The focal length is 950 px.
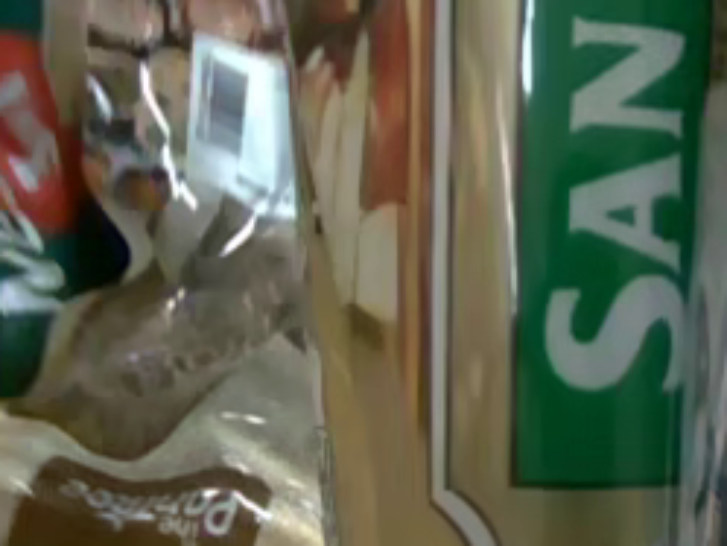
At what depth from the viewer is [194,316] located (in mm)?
280

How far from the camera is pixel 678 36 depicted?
5.8 centimetres

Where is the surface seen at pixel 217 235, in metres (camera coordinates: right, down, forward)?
(-0.039, -0.010, 0.276)

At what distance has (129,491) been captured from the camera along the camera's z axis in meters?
0.289

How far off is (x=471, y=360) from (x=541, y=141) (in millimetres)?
15

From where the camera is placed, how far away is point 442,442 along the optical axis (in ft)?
0.218

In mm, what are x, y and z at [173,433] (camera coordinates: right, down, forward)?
(-52, 46, 287)

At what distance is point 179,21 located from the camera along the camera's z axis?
257mm

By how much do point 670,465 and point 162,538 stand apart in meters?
0.251

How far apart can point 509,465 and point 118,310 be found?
0.233m

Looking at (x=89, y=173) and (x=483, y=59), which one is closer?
(x=483, y=59)

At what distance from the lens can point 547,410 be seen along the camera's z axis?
6.1 centimetres

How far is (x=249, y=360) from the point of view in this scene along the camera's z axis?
283mm

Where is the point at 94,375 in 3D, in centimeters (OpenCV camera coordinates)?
(-7.2, 2.8, 28.4)

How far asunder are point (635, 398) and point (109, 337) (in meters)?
0.239

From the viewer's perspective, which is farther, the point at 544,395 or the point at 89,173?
the point at 89,173

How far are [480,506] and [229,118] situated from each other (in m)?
0.213

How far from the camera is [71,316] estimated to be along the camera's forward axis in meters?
0.287

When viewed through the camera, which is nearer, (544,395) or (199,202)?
(544,395)

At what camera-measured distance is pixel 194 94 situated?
263 mm
